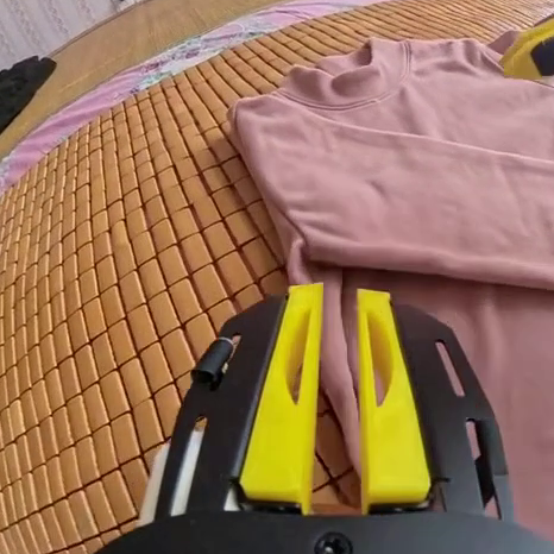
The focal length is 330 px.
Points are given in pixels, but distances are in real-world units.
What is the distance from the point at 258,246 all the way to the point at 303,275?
58 mm

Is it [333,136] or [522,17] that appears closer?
[333,136]

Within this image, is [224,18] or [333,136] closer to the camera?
[333,136]

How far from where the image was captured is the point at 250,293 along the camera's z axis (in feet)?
0.850

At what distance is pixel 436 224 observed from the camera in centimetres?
23.3

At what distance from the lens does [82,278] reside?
1.043 feet

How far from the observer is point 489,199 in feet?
0.757

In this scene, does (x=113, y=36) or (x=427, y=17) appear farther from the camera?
(x=113, y=36)

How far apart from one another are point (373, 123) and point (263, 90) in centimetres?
17.9

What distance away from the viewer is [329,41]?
17.73 inches

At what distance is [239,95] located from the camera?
16.46 inches

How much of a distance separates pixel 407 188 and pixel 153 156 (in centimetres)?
30.0

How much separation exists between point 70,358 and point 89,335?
2.9 centimetres

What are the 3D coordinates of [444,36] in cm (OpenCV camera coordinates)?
(24.2, -38.5, 40.2)

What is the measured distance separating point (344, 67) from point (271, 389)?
41.2 centimetres

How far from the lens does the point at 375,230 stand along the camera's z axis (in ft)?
0.802

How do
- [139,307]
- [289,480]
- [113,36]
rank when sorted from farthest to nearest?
1. [113,36]
2. [139,307]
3. [289,480]

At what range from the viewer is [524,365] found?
0.168 metres

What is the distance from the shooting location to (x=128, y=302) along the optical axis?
286 mm

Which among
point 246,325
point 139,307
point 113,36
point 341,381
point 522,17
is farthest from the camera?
point 113,36

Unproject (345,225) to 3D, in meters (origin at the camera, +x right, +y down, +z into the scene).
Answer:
(0.052, -0.040, 0.252)

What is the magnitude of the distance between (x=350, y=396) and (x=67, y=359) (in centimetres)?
25.5

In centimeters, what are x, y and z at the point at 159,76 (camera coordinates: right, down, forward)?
(-22.4, -35.2, 53.1)
